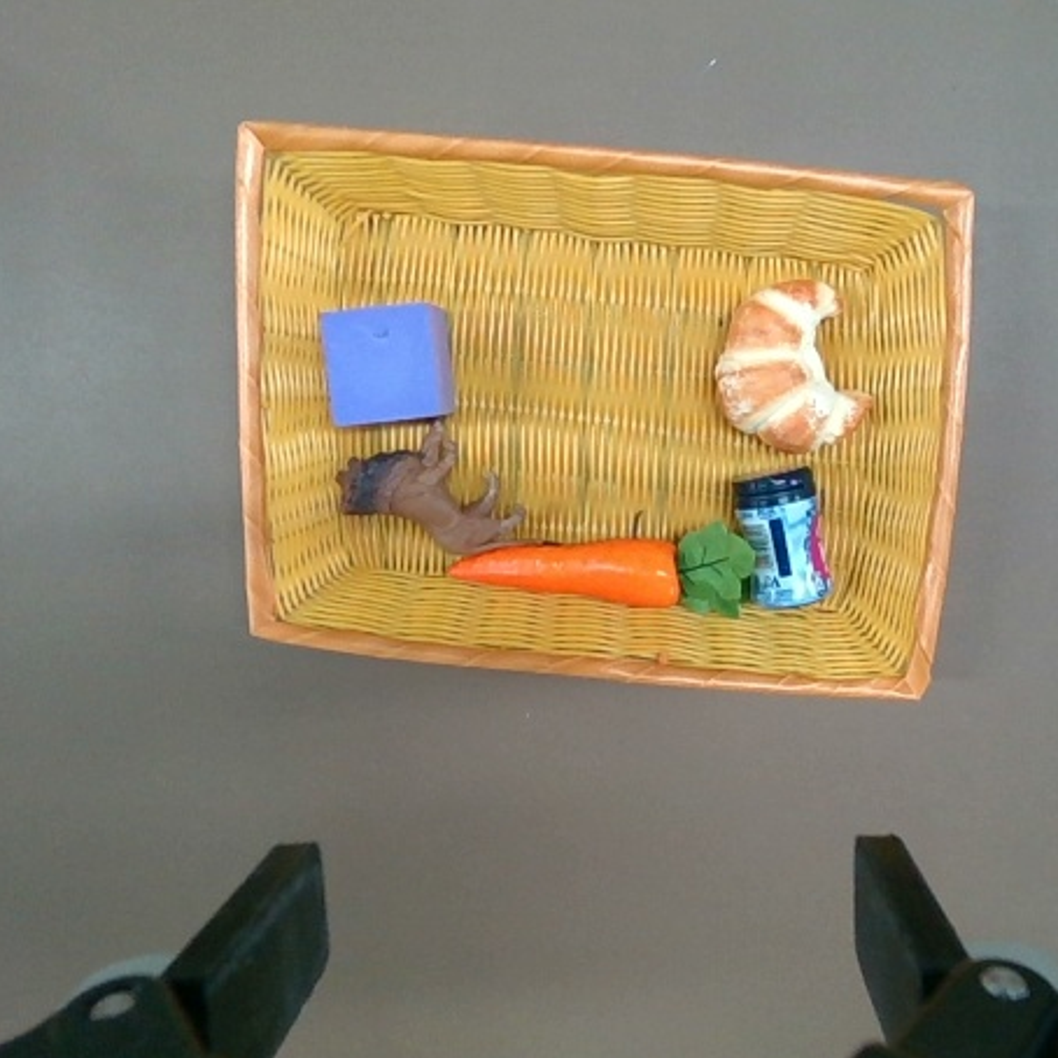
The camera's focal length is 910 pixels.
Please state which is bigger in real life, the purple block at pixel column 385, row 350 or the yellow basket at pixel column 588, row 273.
the yellow basket
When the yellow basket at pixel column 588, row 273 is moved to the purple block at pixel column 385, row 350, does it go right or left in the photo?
left
